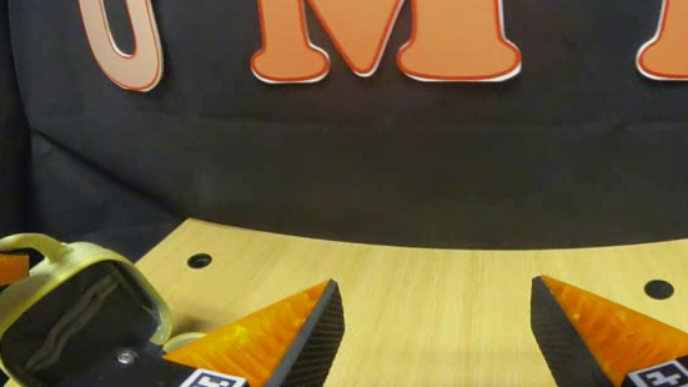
the point at (x=548, y=26) farther than the point at (x=235, y=342) by - 24.5cm.
distance camera to the point at (x=176, y=210) - 84.8cm.
measured depth of the point at (x=558, y=256) - 61.7cm.
camera range to the point at (x=405, y=112) - 50.5cm.
the point at (x=216, y=100) depth - 59.2cm.
distance from the point at (x=405, y=112) to the point at (x=176, y=210) - 59.5cm.
the point at (x=378, y=16) depth from viewpoint - 42.0cm.
